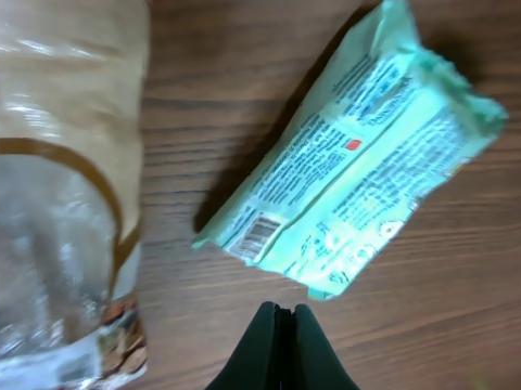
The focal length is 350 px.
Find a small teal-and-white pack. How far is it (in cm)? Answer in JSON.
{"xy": [393, 124], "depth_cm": 12.6}
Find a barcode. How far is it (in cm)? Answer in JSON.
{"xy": [248, 249], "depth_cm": 15.8}
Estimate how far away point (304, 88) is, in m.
0.14
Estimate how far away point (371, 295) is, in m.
0.22
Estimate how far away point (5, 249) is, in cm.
12.7
